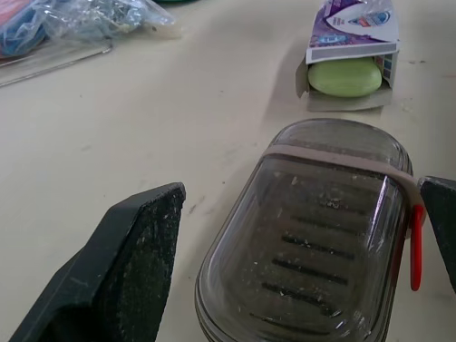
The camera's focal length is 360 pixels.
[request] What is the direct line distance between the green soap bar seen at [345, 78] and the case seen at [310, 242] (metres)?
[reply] Approximately 0.143 metres
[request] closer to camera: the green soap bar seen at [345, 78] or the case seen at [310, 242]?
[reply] The case
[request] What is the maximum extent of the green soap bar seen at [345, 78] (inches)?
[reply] Approximately 1.9 inches
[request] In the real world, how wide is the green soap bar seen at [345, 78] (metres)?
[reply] Approximately 0.024 metres
